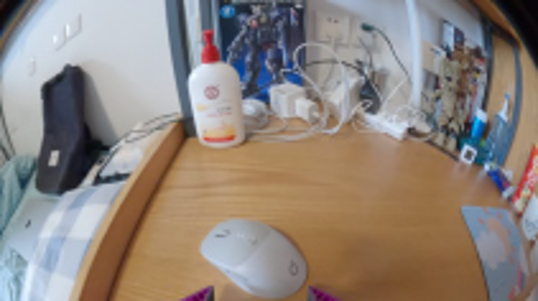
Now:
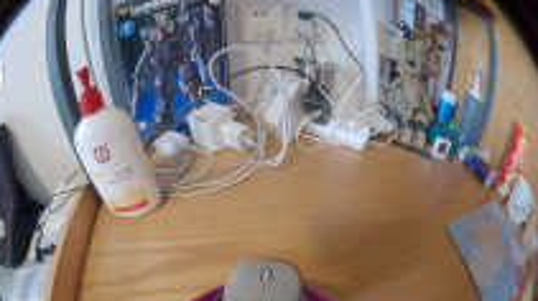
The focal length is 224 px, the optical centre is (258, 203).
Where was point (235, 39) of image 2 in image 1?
[312, 37]
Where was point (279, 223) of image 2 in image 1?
[330, 168]
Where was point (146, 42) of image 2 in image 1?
[243, 25]
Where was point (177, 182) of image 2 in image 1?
[257, 131]
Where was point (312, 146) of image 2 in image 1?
[362, 129]
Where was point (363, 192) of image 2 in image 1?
[395, 165]
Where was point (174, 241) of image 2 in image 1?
[250, 166]
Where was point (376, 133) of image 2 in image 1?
[414, 131]
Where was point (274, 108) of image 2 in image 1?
[337, 93]
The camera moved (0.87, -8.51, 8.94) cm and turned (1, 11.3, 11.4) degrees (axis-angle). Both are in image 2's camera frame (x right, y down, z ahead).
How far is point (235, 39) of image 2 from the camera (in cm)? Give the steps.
Match in image 1: (312, 37)
Lens distortion: too large to triangulate
Estimated depth: about 34.5 cm
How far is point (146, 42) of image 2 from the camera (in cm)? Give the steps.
Match in image 1: (243, 25)
Lens distortion: too large to triangulate
Estimated depth: about 25.1 cm
